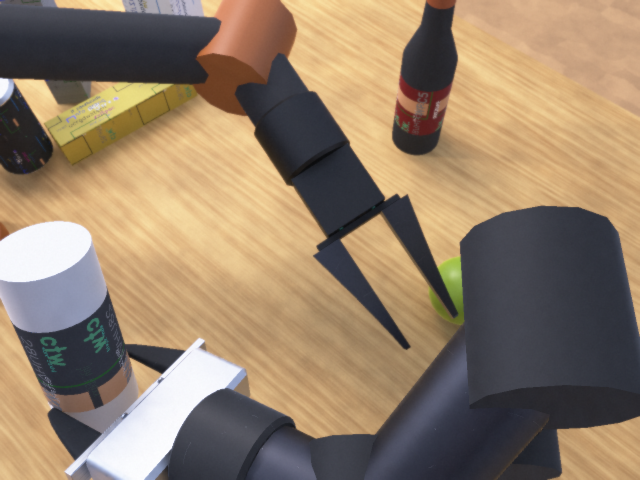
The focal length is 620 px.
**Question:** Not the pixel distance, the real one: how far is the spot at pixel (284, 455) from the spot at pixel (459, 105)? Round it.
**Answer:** approx. 0.59 m

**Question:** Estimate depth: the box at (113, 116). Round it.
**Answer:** approx. 0.77 m

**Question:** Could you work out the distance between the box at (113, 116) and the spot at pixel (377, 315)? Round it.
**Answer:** approx. 0.43 m

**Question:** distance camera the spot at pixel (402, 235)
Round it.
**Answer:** approx. 0.56 m

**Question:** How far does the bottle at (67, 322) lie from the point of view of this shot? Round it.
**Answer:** approx. 0.38 m

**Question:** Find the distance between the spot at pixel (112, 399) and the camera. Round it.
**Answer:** approx. 0.43 m

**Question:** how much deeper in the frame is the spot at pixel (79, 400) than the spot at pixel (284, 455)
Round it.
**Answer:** approx. 0.06 m

